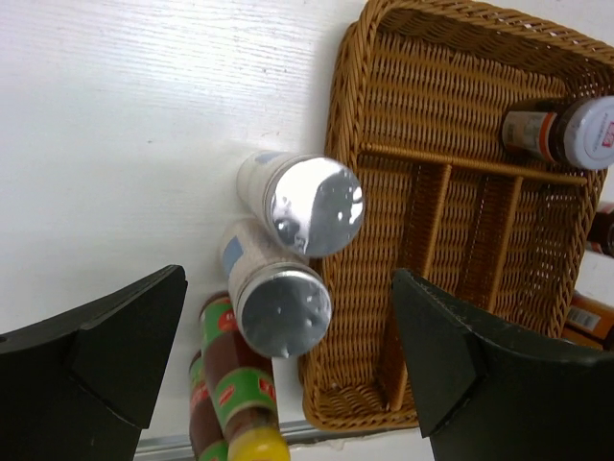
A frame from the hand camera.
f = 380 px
Relative to the jaws, the side-to-side position of the silver-topped bottle at pixel x=305, y=197 is 0.8 centimeters to the right.
Relative to the jaws, the side-to-side position of the wicker tray at pixel x=491, y=223 is 20.5 centimeters to the right.
